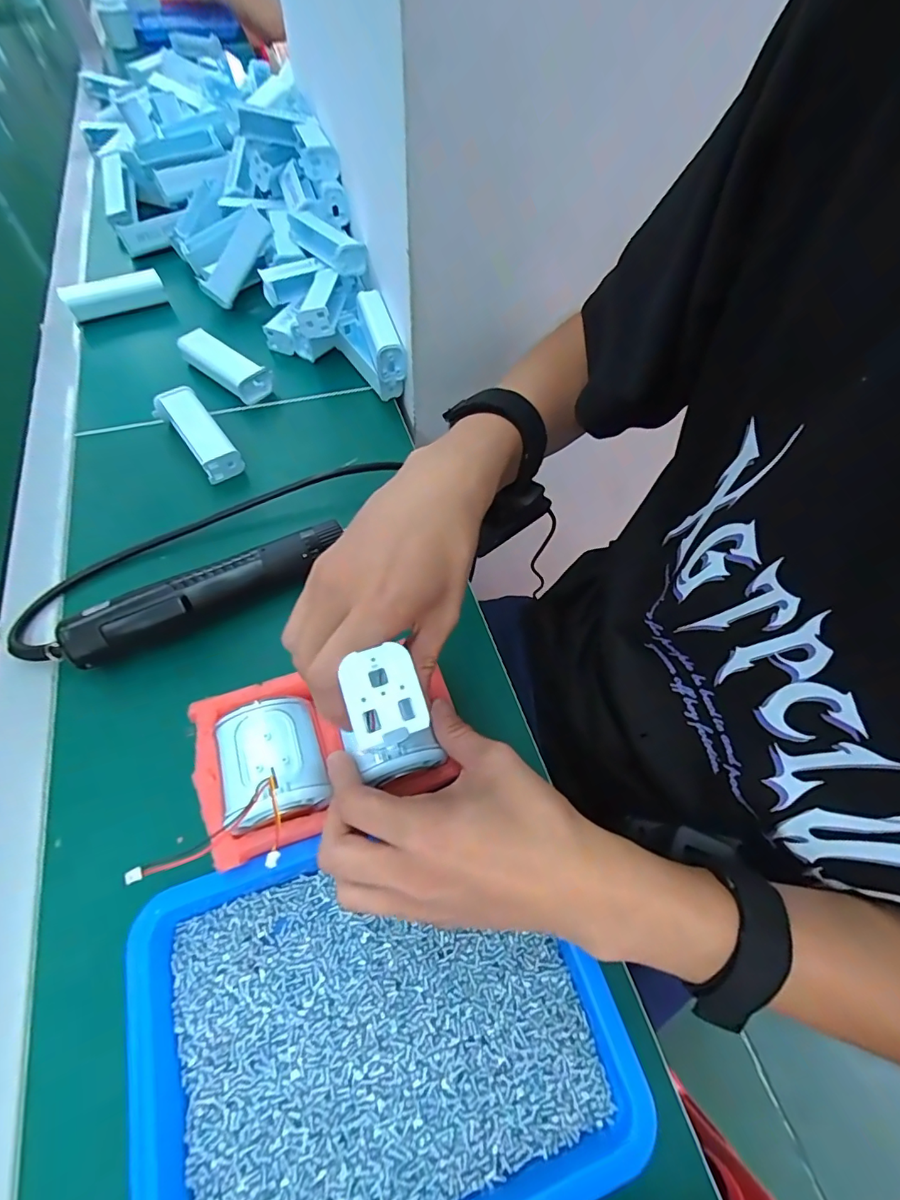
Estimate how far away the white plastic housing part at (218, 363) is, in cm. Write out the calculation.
Edge pixels: (184, 335), (269, 396)
Actual span: about 10.4 cm
Span in pixels = sqrt((269 - 184)^2 + (396 - 335)^2) = 105 px
Focal length: about 500 px
Distance from the camera = focal length * actual span / span in pixels = 500 * 10.4 / 105 = 49.5 cm
